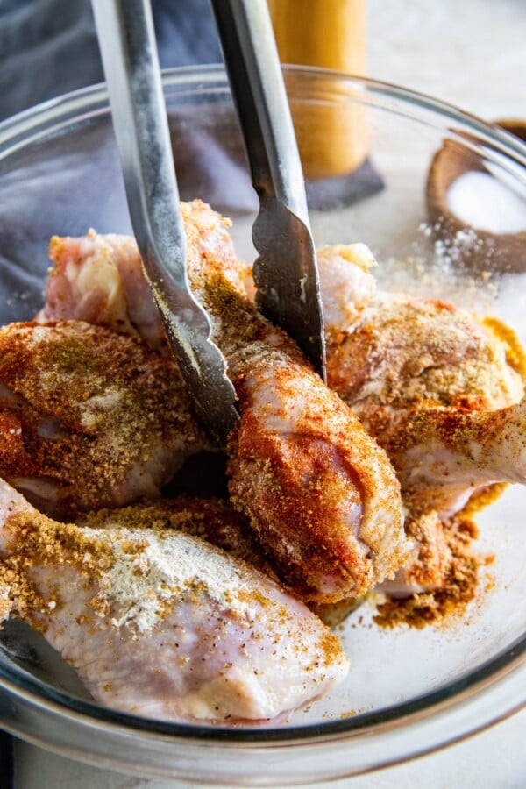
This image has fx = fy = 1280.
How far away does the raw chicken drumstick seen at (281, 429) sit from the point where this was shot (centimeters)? 36 cm
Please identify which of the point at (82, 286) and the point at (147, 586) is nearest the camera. the point at (147, 586)
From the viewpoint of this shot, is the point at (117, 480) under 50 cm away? yes
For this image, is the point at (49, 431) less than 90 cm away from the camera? yes
